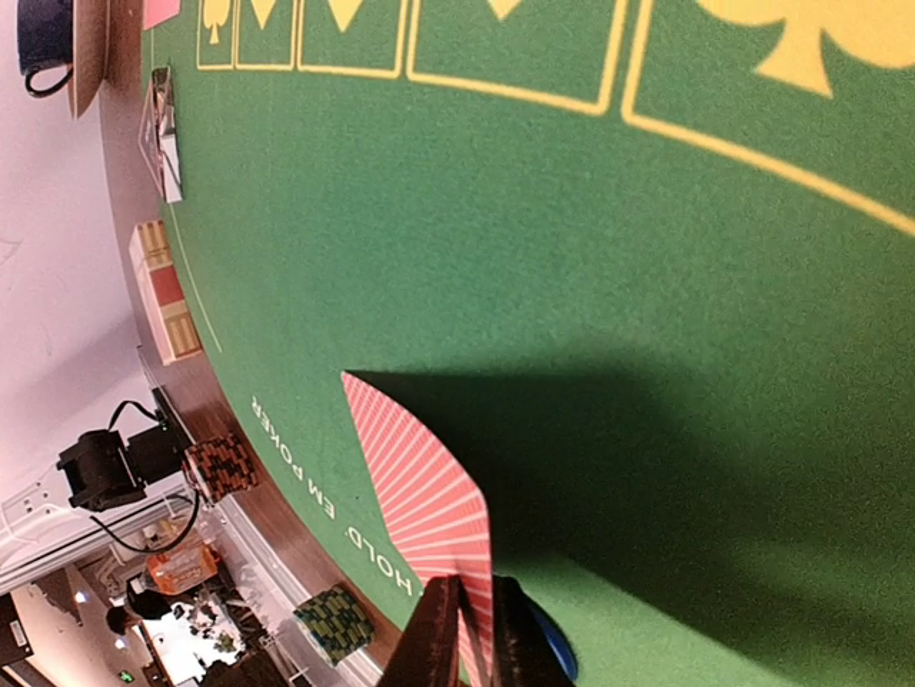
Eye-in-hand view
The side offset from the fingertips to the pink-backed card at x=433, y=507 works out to 8 mm to the left.
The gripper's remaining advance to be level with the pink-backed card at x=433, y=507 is 16 mm.
